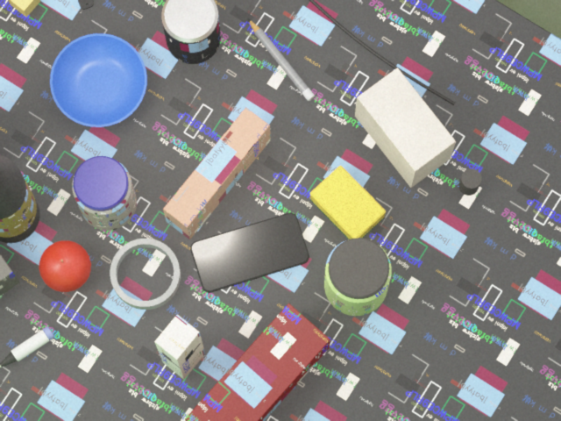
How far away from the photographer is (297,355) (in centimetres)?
273.2

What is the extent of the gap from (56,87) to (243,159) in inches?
11.02

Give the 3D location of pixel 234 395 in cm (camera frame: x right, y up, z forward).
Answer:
(-5.8, -23.4, 272.2)

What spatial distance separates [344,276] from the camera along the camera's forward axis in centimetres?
269.7

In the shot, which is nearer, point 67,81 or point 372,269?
point 372,269

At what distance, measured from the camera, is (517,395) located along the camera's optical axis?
2794 mm

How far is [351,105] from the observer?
2.877 m

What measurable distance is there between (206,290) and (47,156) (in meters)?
0.282

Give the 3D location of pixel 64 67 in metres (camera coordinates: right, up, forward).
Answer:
(-0.290, 0.191, 2.873)

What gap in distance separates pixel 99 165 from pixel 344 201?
32.7 cm

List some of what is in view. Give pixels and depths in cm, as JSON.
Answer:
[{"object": "bowl", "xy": [98, 80], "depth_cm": 288.1}, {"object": "cylinder", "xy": [470, 181], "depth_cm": 280.9}]

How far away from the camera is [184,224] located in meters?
2.760

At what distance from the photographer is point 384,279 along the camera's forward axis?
2.697 metres

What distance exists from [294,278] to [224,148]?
0.198 meters

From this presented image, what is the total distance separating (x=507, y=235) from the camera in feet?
9.313

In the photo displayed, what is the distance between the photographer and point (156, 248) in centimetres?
283.1
